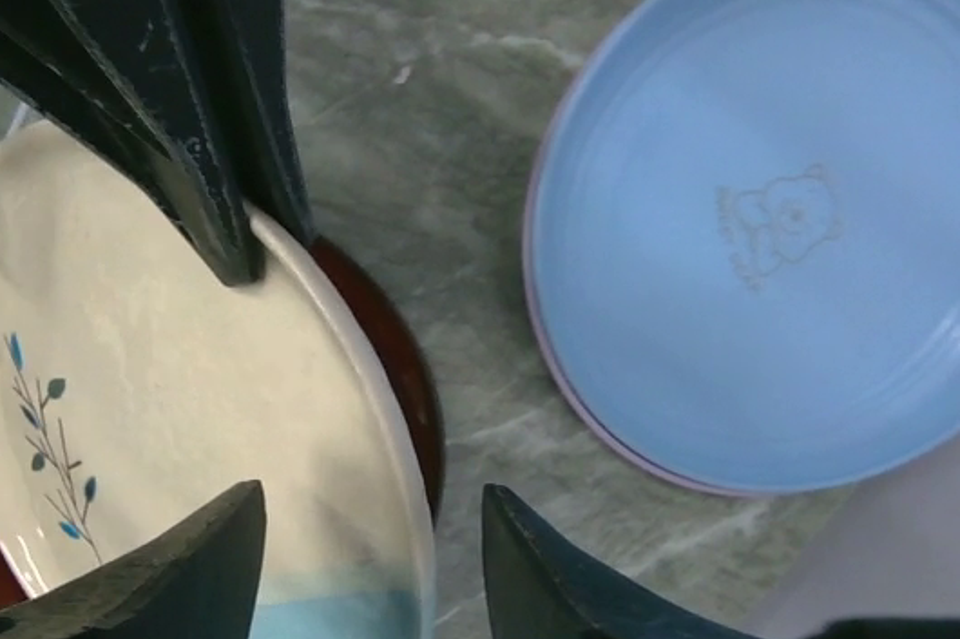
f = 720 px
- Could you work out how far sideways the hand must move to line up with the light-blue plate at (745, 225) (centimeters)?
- 13.8 centimeters to the right, more or less.
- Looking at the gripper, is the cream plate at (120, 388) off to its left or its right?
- Left!
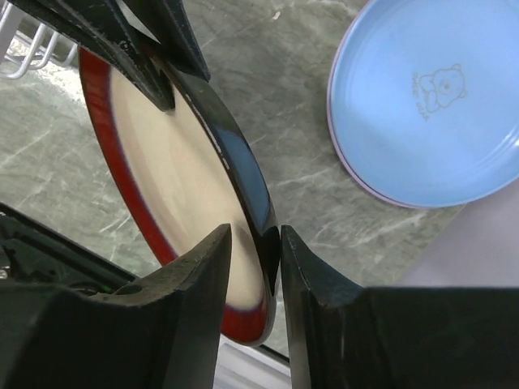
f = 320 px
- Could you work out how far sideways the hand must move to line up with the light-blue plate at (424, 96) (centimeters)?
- 14.3 centimeters to the right, more or less.
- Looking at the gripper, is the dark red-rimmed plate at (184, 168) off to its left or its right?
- Left!
